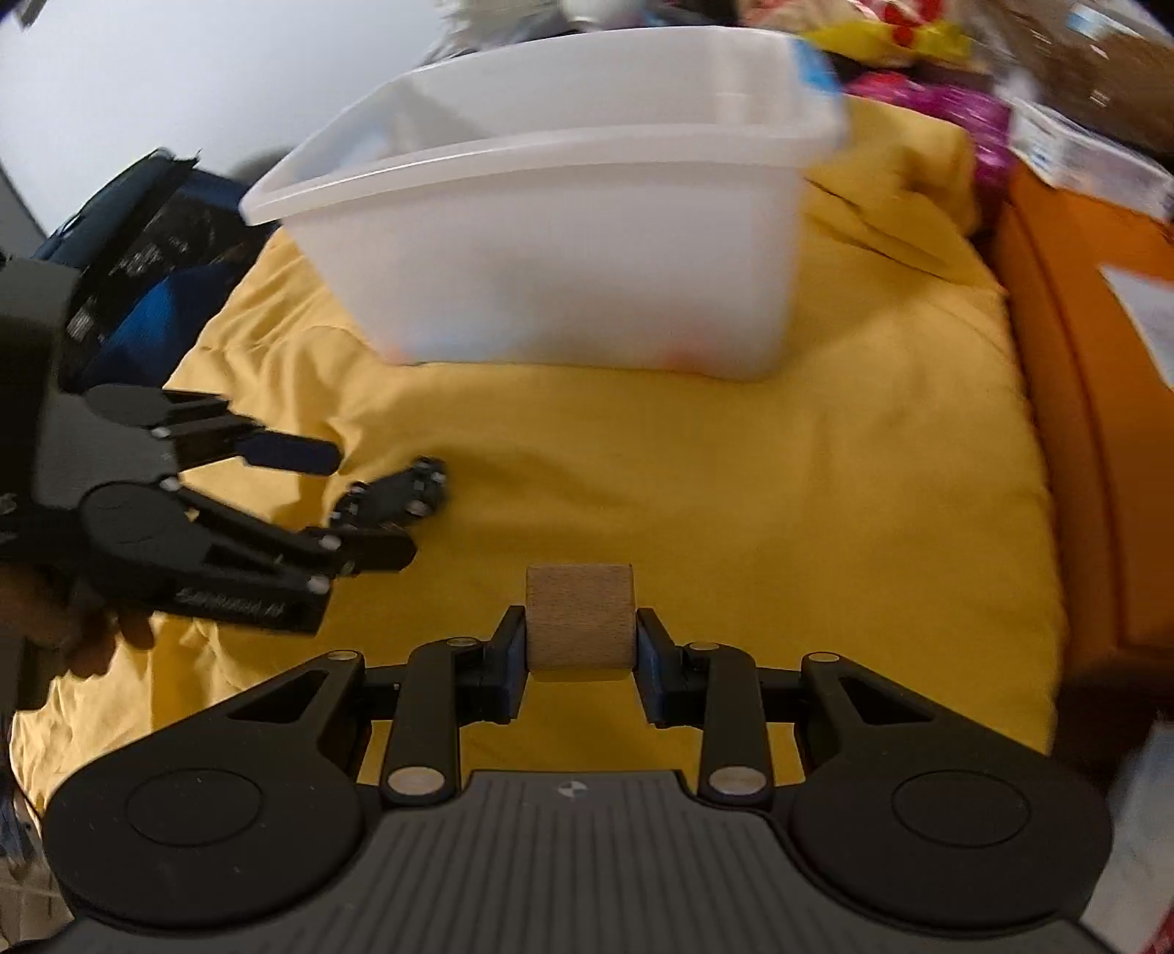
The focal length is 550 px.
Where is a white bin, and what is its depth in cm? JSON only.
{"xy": [558, 243], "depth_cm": 20.8}
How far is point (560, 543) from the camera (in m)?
0.230
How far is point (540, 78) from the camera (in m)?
0.272
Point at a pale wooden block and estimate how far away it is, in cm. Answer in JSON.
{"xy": [580, 610], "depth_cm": 12.2}
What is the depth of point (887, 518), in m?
0.202
